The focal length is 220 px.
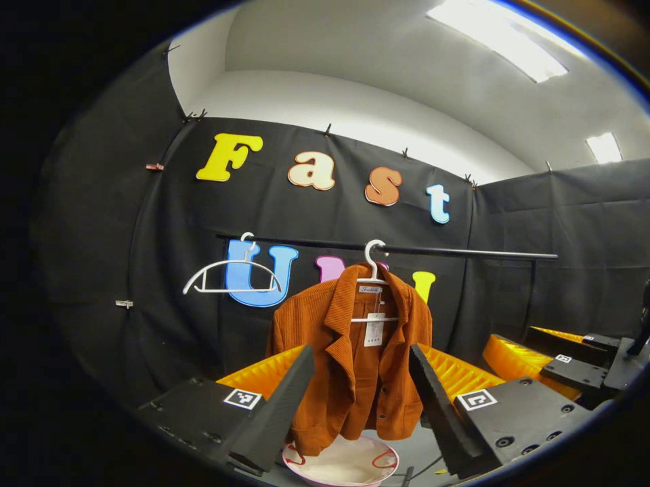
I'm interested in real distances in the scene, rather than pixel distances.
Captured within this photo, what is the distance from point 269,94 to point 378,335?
1977mm

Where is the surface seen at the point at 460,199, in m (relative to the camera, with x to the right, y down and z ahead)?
(0.785, -0.303, 1.072)

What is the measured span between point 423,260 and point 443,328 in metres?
0.442

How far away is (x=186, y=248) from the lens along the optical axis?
2.786ft

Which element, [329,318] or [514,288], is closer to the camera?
[329,318]

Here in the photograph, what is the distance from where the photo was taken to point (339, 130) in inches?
43.79

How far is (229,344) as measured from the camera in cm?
81.1

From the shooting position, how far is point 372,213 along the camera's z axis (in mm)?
1023

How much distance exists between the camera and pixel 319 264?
905mm

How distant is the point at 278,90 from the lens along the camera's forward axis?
1.374 meters

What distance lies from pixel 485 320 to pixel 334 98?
83.53 inches

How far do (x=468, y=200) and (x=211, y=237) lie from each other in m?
1.316

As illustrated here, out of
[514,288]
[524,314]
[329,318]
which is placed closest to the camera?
[329,318]

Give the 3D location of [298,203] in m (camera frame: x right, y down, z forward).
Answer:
(-0.122, -0.202, 0.962)

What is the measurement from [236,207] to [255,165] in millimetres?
253

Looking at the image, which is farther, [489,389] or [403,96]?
[403,96]

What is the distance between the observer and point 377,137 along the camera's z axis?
1.156 metres

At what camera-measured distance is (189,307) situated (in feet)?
2.667

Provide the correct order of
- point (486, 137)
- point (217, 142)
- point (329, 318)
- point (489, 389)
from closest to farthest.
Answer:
1. point (489, 389)
2. point (329, 318)
3. point (217, 142)
4. point (486, 137)

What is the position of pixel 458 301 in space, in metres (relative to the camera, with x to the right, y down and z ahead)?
(0.689, 0.352, 0.943)

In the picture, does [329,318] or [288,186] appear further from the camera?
[288,186]

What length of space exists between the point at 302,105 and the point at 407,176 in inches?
43.34

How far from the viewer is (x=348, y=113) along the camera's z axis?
1465 mm
